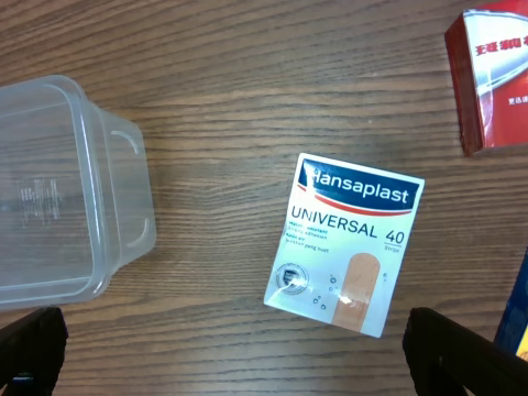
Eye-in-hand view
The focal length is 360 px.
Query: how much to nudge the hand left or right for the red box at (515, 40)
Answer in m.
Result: I'd say 0.169 m to the right.
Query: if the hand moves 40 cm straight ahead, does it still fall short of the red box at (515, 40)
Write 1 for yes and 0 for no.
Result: 0
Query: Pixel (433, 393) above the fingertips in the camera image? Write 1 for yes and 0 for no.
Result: 0.
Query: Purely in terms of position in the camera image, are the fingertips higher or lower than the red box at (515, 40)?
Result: The fingertips are lower in the camera image.
